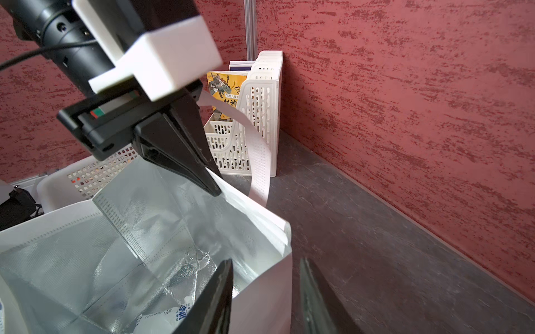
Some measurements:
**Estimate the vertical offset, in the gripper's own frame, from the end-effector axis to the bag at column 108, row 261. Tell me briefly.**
It's 13.6 cm down.

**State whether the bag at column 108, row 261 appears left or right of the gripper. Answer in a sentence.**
From the hand's current position, the bag at column 108, row 261 is to the left.

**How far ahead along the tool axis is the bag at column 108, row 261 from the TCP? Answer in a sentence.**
Ignoring sideways offset, the bag at column 108, row 261 is ahead of the fingertips along the gripper's axis by 10.7 cm.

